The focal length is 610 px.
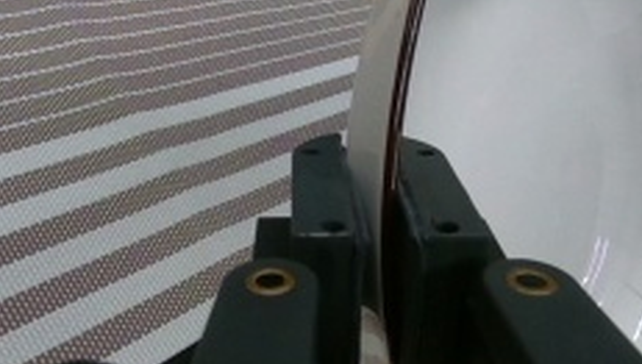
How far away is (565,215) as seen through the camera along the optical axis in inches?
7.44

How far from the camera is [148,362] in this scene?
8.19 inches

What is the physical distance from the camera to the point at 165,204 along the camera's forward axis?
0.25 m

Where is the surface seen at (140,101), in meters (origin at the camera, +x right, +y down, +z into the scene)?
(-0.084, -0.038, 0.278)

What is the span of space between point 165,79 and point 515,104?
18.7 cm

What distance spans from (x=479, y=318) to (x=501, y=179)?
10.3cm

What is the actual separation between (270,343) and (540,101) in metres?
0.13

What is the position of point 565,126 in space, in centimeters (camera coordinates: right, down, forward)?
(7.3, -1.7, 17.9)

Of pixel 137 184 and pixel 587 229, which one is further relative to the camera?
pixel 137 184

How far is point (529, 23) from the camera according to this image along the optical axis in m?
0.16

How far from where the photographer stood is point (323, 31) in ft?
1.25

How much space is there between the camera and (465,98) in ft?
0.49

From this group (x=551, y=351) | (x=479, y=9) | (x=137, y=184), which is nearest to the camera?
(x=551, y=351)

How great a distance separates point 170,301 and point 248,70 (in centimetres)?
14.6

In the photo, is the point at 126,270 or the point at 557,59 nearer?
the point at 557,59

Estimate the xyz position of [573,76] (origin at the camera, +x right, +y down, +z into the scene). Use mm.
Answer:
(74, -31, 174)

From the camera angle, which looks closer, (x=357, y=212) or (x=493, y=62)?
(x=357, y=212)

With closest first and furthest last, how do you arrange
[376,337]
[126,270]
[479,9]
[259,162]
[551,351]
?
[551,351] → [376,337] → [479,9] → [126,270] → [259,162]

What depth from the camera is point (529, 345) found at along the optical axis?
0.06 meters

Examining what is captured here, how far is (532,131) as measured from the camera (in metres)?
0.17

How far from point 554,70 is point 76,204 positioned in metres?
0.18

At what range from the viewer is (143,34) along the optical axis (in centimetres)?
30.9

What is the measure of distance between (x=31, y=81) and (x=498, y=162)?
0.667 ft
